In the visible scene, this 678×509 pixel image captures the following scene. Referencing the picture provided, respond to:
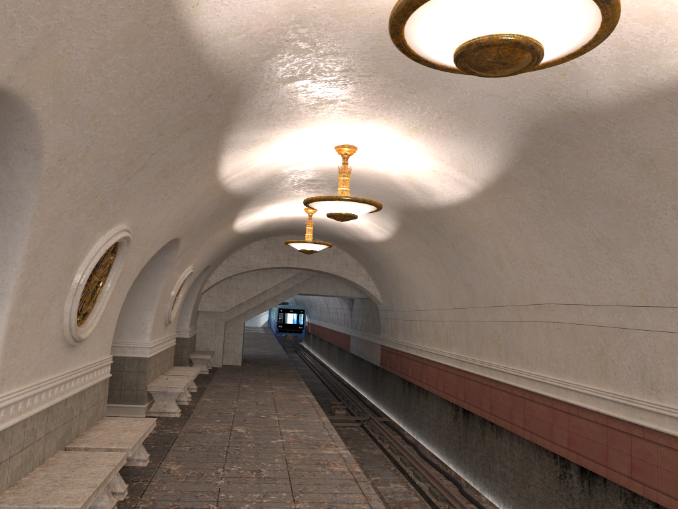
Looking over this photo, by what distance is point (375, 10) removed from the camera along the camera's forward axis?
3994mm

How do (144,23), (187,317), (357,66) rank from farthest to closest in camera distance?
(187,317), (357,66), (144,23)

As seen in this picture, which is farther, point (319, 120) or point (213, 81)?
point (319, 120)

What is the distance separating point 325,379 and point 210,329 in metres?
7.93

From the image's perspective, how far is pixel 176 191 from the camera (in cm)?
646

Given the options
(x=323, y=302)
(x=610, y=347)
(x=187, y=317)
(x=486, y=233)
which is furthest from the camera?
(x=323, y=302)

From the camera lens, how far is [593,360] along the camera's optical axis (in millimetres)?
6683

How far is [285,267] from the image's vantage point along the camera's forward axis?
55.8 ft

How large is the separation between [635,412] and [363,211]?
12.1 feet

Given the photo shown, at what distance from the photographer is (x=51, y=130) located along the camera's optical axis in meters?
3.27

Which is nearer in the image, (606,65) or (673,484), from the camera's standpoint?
(606,65)

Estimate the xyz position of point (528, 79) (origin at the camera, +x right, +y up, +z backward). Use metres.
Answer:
(1.51, 1.40, -4.68)

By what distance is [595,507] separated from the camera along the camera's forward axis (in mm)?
6680

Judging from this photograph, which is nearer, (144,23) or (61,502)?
(144,23)

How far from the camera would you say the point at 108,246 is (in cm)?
532

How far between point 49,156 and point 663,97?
4.00m

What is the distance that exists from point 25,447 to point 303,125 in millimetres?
4015

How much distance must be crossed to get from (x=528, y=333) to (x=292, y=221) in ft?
23.6

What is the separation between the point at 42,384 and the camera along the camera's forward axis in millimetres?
4822

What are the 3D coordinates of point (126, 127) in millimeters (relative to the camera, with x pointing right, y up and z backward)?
(-1468, 874, -4049)

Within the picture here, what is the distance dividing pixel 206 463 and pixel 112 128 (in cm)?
467

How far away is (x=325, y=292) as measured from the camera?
1939 centimetres

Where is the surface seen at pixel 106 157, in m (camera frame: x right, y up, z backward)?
(-1.65, 0.69, -4.17)
